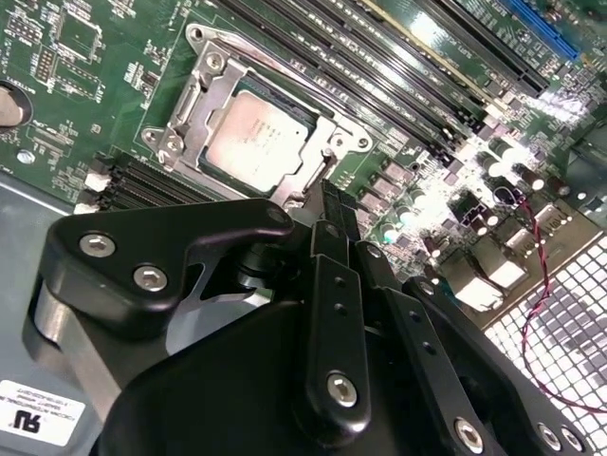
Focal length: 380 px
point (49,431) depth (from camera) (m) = 0.13
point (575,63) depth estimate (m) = 0.18
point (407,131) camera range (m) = 0.19
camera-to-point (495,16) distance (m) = 0.17
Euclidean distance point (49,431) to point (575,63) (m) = 0.27
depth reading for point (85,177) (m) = 0.21
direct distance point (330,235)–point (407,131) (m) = 0.10
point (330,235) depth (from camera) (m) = 0.12
